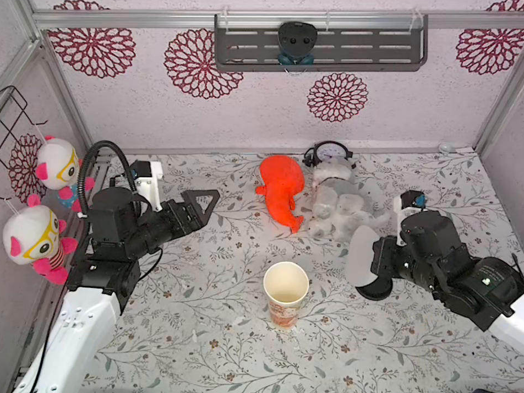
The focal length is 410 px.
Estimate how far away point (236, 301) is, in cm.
93.6
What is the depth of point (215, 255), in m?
1.013
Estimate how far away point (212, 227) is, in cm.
107.0
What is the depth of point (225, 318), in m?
0.913
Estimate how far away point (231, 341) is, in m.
0.879
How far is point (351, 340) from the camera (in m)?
0.883
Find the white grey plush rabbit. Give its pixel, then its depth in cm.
(339, 210), 96.9 cm
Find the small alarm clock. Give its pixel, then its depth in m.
(322, 150), 1.216 m
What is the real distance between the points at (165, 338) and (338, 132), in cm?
74.9
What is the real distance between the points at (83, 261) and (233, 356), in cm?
40.5
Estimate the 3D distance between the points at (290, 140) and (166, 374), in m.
0.732
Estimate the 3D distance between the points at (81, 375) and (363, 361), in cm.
58.0
